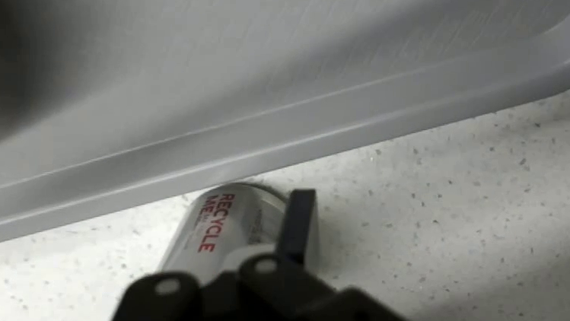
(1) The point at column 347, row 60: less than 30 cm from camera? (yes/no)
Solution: yes
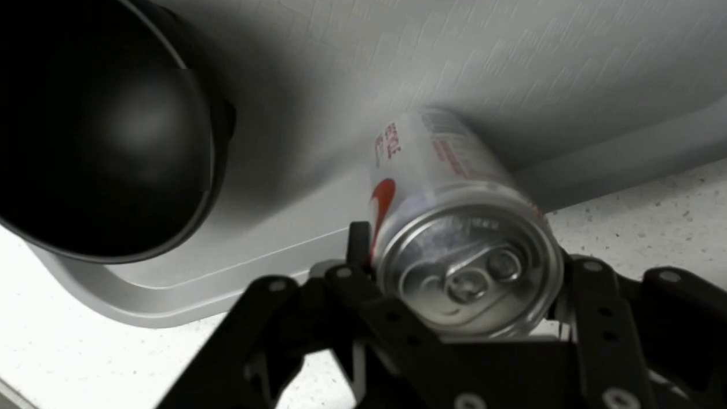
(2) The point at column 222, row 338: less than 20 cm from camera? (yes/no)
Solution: yes
